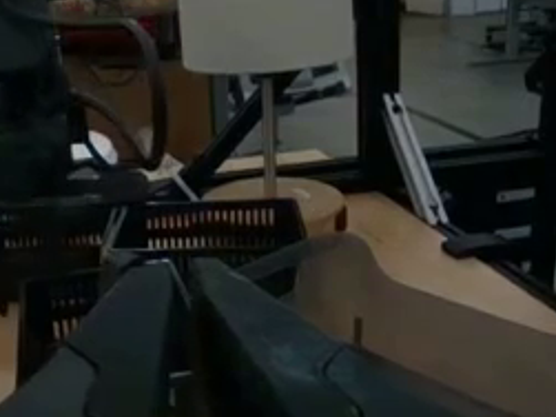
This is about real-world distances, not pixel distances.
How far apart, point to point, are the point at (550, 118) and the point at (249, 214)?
44.5 cm
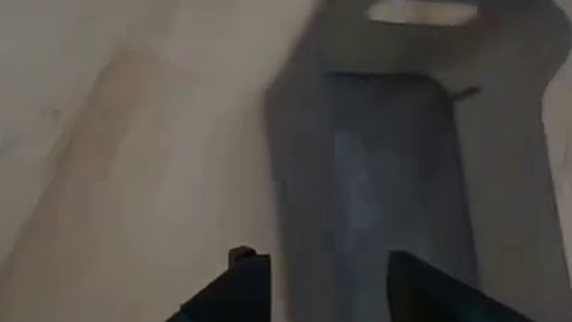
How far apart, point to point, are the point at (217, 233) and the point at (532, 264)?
17.3 cm
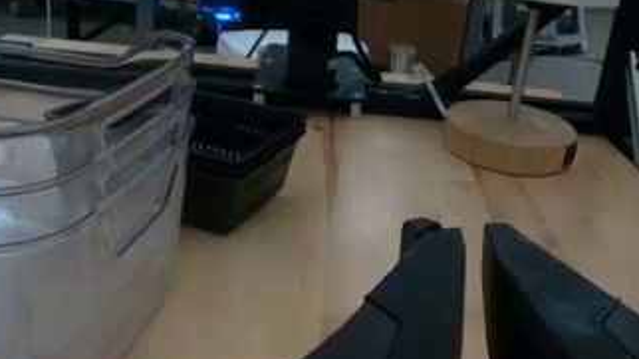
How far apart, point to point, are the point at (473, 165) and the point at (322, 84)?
20.9 cm
